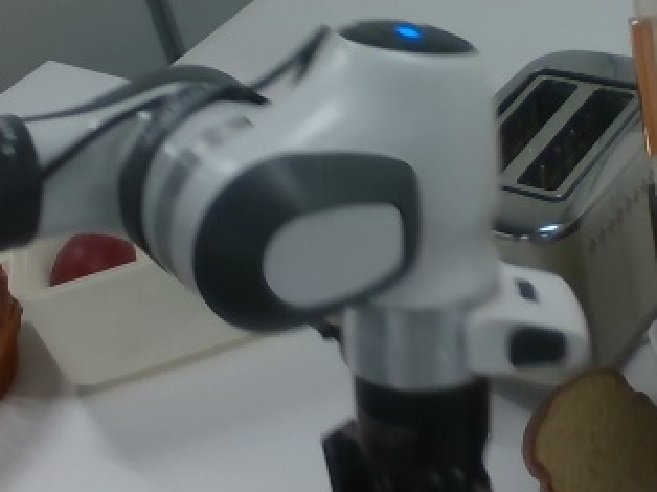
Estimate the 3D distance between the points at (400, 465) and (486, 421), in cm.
5.2
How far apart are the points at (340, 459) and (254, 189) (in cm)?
25.3
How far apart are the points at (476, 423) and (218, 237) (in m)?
0.20
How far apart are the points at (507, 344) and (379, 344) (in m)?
0.07
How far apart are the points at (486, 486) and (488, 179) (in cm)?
18.2
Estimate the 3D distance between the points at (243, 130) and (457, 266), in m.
0.13
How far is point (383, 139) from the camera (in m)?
0.59
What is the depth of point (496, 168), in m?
0.63
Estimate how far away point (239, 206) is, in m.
0.56
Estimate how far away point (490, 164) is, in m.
0.62
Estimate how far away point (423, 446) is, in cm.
66.2
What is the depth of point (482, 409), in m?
0.68
